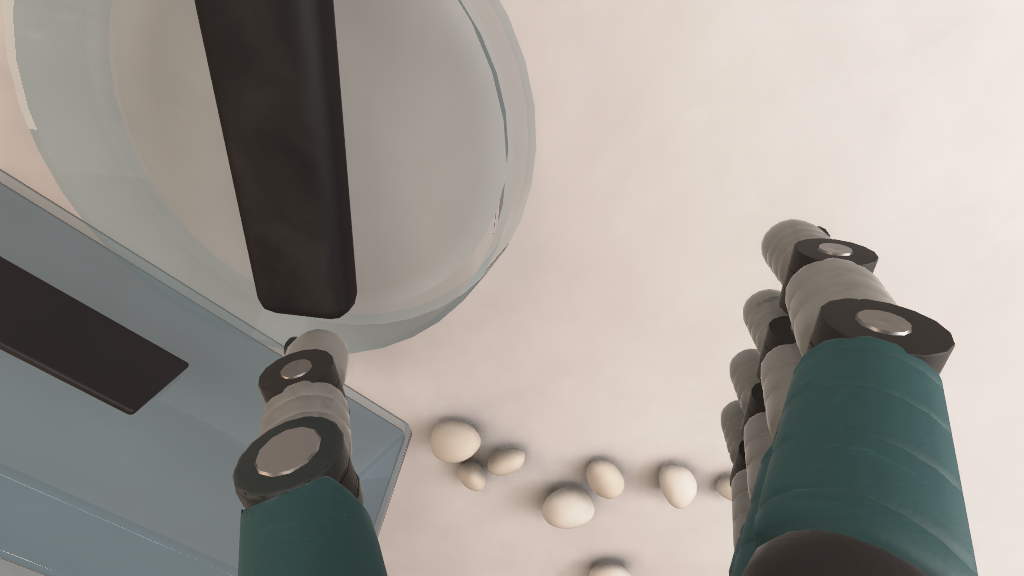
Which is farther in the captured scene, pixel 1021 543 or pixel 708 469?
pixel 1021 543

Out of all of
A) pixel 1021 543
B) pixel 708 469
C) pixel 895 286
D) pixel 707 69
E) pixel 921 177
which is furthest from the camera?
pixel 1021 543

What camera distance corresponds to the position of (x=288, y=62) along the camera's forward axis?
0.543 feet

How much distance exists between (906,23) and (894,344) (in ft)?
0.873

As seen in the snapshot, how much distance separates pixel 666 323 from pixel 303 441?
0.276 meters

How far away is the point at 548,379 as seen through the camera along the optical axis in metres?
0.347

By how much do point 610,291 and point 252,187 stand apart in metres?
0.229

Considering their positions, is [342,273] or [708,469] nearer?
[342,273]

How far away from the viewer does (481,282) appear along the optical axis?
307 mm

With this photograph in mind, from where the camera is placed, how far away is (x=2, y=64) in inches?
9.94

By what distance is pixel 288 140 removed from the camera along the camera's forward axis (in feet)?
0.590

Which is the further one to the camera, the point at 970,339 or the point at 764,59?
the point at 970,339

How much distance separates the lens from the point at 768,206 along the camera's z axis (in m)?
0.271

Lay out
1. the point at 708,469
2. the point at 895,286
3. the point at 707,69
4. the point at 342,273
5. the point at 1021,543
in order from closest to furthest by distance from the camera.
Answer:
1. the point at 342,273
2. the point at 707,69
3. the point at 895,286
4. the point at 708,469
5. the point at 1021,543

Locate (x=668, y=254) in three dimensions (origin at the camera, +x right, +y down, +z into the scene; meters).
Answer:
(0.109, -0.023, 0.290)

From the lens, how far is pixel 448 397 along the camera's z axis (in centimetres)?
36.1

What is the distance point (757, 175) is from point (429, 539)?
0.473 meters

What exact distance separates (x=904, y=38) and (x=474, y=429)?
38.6 centimetres

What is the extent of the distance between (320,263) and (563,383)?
218 mm

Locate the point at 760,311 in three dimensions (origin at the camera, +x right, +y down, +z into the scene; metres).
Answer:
(0.074, 0.007, 0.123)

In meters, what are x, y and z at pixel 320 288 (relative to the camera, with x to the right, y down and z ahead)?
(-0.099, 0.000, 0.214)

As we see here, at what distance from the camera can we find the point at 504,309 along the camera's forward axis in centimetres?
31.7

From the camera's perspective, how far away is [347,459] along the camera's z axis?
0.097 m
